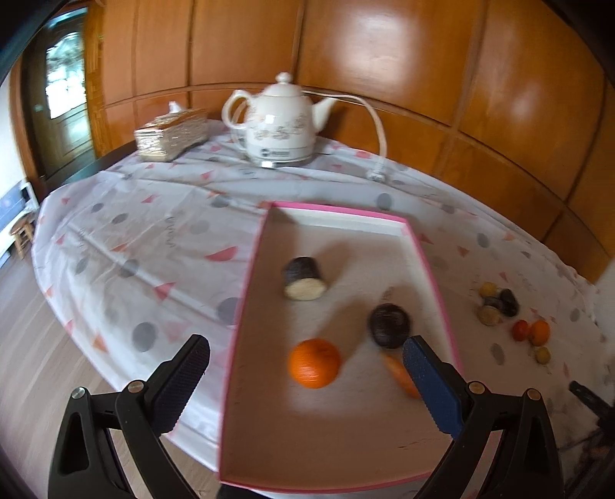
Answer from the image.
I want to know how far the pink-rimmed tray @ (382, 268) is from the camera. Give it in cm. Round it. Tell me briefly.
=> 27 cm.
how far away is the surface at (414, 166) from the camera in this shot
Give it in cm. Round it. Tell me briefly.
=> I'd estimate 47 cm.
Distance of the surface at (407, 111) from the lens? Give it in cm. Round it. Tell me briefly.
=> The surface at (407, 111) sits about 40 cm away.
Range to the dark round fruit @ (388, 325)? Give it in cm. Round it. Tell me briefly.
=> Roughly 19 cm.
